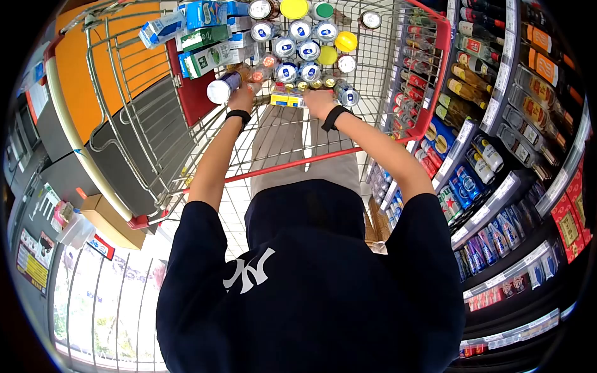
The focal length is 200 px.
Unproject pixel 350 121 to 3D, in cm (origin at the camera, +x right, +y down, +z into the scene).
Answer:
(10.8, -13.5, 38.3)

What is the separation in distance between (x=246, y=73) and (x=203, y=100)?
0.682 ft

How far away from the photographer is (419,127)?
1.452 ft

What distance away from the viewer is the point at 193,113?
440 millimetres

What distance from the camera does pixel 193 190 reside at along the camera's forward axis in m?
0.294

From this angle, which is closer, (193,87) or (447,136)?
(193,87)

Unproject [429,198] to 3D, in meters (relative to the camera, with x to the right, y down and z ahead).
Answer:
(0.208, 0.020, 0.258)

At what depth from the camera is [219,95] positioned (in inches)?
17.20

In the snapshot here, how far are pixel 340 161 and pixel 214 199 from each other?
0.390 m

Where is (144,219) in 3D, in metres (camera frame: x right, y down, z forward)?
(-0.387, 0.084, 0.373)

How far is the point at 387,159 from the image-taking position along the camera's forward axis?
0.322 meters

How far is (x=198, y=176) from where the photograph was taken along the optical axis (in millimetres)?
307

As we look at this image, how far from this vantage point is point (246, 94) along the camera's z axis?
1.649 ft

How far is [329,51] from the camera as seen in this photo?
493 mm

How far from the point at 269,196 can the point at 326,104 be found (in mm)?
286

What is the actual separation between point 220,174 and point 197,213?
3.56 inches

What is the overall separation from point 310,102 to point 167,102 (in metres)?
0.354

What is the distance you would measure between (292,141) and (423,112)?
577mm

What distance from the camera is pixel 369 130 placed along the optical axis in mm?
356
